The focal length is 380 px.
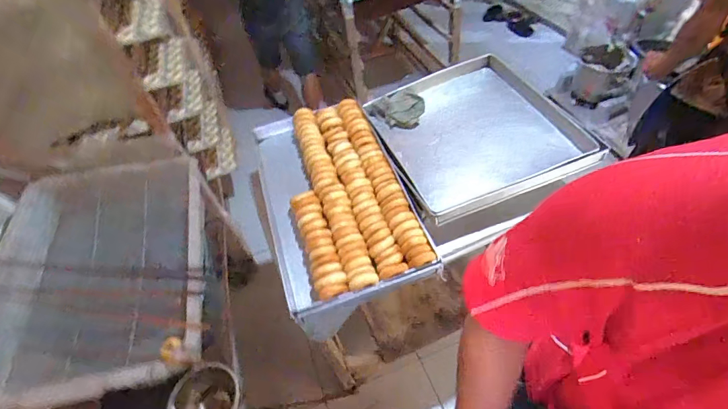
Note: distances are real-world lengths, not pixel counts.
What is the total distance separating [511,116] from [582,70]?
131.9cm

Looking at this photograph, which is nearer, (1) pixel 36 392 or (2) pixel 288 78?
(1) pixel 36 392

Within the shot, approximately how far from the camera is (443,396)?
1.448 m

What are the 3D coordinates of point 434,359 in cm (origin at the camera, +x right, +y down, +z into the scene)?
(27.1, 59.1, 145.1)

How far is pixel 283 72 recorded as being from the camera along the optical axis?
102.86 inches

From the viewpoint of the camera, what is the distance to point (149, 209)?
113.3 cm

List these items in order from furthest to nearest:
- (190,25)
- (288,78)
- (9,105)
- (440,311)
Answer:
1. (288,78)
2. (190,25)
3. (440,311)
4. (9,105)

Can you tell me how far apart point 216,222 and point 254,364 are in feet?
1.849

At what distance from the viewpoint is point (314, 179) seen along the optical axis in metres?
1.062

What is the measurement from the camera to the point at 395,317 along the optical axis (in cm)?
144.8

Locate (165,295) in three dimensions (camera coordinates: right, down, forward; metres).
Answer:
(-0.467, 0.215, 0.898)

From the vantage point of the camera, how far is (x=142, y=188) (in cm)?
111.5

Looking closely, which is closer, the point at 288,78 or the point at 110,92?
the point at 110,92

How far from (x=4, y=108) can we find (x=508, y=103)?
147.7 centimetres

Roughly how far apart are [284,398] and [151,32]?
155.2 cm

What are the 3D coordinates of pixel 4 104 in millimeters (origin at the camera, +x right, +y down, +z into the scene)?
(-999, -278, 1058)

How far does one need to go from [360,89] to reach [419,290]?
1.443 m

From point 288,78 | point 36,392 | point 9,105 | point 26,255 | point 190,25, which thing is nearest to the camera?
point 36,392

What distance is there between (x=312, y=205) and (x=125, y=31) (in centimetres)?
114.4

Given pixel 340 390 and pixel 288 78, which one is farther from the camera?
pixel 288 78

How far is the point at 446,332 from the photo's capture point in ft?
4.777

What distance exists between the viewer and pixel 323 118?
1.218m

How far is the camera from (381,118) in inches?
47.42
